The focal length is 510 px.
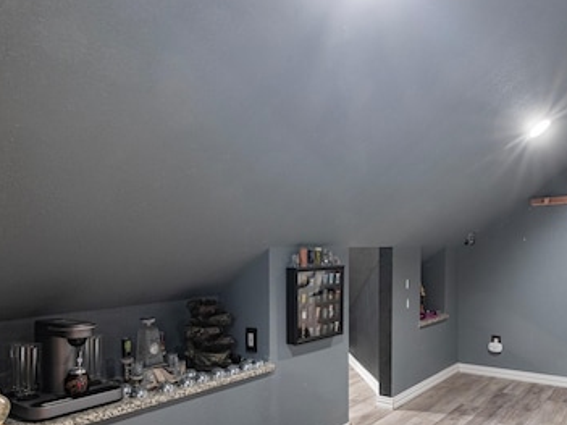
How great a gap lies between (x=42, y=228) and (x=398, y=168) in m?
1.87

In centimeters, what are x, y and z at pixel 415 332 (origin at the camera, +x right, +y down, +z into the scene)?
(126, 114, 462)

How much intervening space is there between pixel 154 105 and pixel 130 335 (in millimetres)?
1573

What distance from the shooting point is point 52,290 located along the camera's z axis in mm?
2293

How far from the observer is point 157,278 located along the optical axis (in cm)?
268

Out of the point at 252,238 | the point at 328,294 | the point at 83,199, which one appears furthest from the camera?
the point at 328,294

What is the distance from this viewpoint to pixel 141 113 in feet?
5.64

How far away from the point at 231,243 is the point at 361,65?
1.18 metres

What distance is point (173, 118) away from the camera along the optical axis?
1805 millimetres

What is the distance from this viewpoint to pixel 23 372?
2.28 m

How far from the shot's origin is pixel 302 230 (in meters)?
3.08

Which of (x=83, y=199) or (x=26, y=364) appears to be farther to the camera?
(x=26, y=364)

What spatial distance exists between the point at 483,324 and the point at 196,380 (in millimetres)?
3697

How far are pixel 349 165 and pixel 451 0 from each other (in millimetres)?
923

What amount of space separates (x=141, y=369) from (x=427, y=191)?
2167 millimetres

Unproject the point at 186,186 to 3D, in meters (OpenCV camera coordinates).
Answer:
(-0.38, -0.10, 2.13)

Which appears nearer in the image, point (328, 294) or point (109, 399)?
point (109, 399)

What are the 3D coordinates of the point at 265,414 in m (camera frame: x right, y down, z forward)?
(-0.10, 1.22, 2.99)

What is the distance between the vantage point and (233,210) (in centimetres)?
248

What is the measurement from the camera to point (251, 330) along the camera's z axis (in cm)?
314

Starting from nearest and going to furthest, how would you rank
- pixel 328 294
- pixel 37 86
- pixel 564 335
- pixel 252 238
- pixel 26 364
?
pixel 37 86, pixel 26 364, pixel 252 238, pixel 328 294, pixel 564 335

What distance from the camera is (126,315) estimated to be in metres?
2.85

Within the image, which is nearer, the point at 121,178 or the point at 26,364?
the point at 121,178
